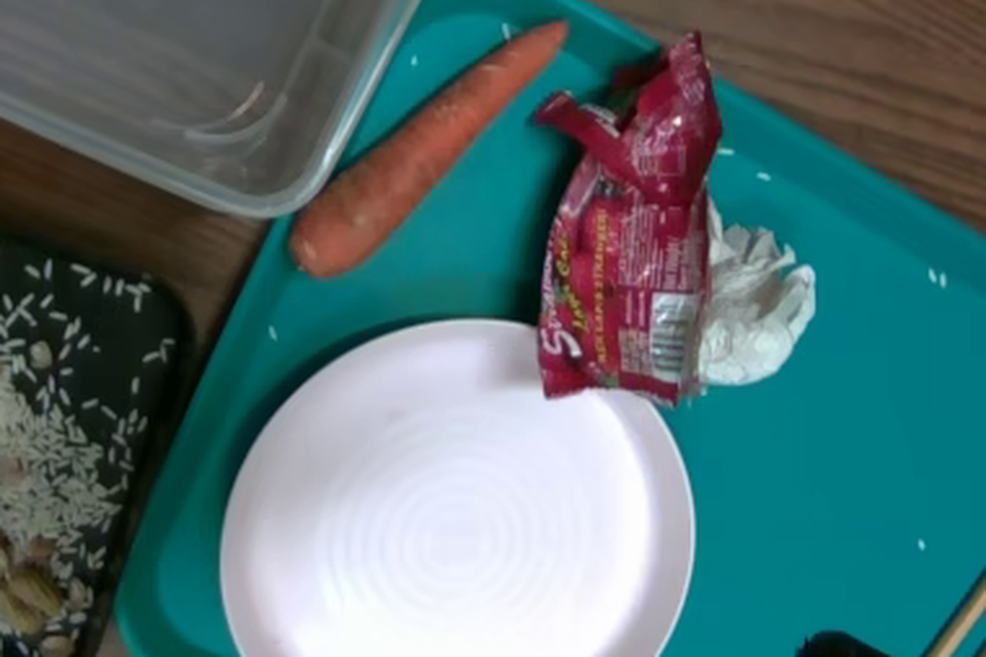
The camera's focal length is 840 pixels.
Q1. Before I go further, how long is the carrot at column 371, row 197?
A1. approx. 123 mm

